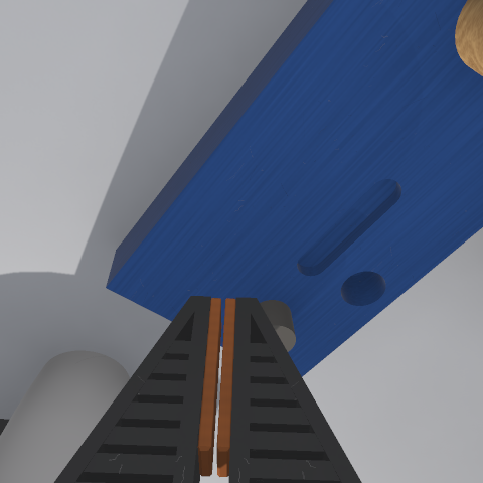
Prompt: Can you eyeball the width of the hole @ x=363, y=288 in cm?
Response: 1.5 centimeters

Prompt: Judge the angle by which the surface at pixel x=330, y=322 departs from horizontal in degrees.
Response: 0 degrees

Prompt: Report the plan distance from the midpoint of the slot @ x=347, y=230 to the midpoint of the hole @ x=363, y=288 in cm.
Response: 2.4 centimeters

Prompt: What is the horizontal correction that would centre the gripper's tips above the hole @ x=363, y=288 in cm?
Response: 5.7 centimeters

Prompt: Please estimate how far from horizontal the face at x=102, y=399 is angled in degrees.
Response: 81 degrees

